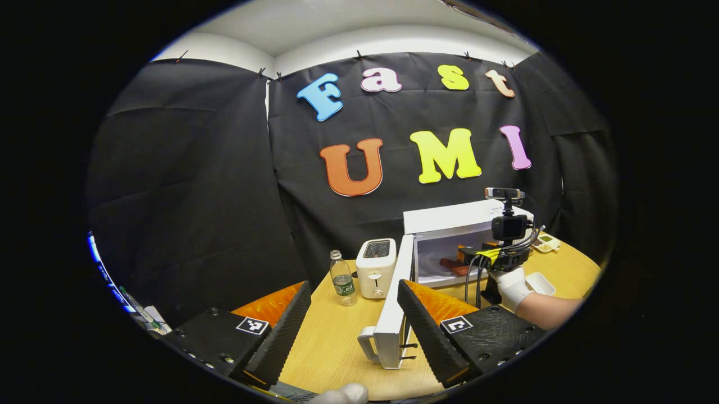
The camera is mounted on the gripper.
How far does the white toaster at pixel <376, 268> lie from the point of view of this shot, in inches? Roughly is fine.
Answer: Roughly 18 inches
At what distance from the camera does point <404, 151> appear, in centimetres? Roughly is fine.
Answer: Roughly 80 centimetres
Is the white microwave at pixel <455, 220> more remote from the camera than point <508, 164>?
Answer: No
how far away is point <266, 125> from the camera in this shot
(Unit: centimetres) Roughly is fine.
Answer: Roughly 75 centimetres
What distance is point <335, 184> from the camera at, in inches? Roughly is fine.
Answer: Roughly 33 inches
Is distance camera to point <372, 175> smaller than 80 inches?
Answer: Yes
